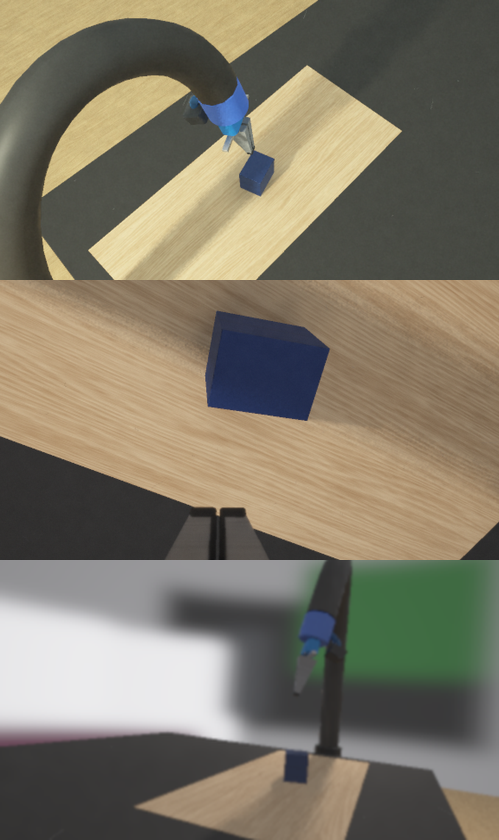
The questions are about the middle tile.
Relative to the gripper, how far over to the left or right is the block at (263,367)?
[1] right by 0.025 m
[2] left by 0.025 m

[1]

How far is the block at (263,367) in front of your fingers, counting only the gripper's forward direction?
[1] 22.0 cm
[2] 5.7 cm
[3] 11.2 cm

[3]

